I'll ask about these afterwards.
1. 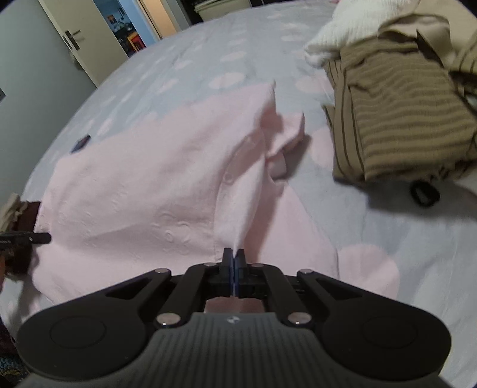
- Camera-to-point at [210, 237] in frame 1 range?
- 15.1 cm.
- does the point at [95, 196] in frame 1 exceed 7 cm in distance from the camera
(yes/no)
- Yes.
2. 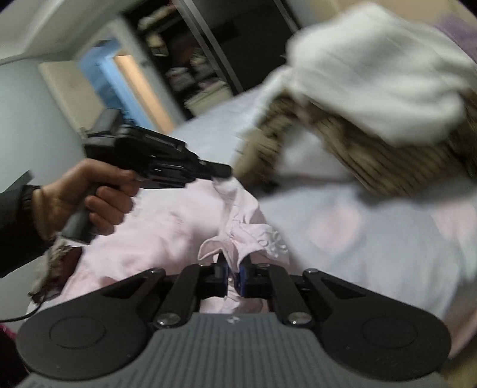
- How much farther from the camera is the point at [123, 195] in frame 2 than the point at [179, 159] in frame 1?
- 6.8 cm.
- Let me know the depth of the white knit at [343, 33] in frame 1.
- 27.2 cm.
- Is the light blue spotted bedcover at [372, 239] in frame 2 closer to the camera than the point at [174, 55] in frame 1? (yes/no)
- Yes.
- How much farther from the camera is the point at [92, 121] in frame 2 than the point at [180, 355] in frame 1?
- 209.6 cm.
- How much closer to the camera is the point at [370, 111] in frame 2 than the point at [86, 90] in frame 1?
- 137.2 cm.
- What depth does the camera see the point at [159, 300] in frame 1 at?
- 6.9 cm.
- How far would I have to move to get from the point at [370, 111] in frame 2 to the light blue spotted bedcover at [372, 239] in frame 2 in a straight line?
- 14.2 cm.
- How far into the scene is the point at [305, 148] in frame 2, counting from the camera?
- 30.9 cm.
